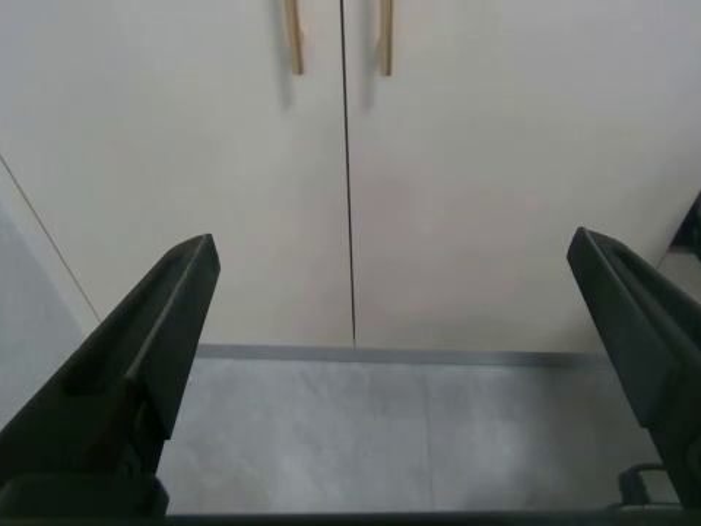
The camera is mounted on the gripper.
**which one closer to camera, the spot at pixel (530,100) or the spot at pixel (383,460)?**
the spot at pixel (530,100)

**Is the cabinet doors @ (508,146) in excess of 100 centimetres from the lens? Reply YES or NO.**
NO

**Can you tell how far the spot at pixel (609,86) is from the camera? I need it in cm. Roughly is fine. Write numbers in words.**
forty-five centimetres

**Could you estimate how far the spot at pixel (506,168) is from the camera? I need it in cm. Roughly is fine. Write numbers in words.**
fifty-two centimetres

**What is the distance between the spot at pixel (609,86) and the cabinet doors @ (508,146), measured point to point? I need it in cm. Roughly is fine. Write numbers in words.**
eleven centimetres

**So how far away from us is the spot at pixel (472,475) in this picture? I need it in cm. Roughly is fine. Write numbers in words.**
sixty-nine centimetres

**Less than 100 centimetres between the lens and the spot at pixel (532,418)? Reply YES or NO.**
YES

